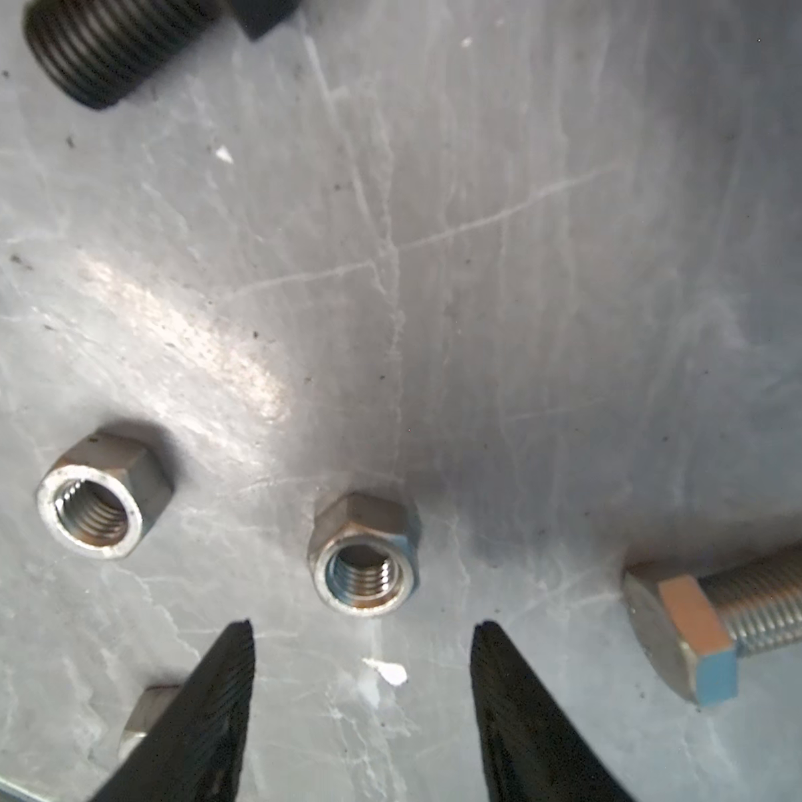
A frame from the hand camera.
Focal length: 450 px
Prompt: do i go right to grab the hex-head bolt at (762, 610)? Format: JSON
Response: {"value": true}

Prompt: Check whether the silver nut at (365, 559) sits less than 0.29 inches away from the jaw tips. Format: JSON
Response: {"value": false}

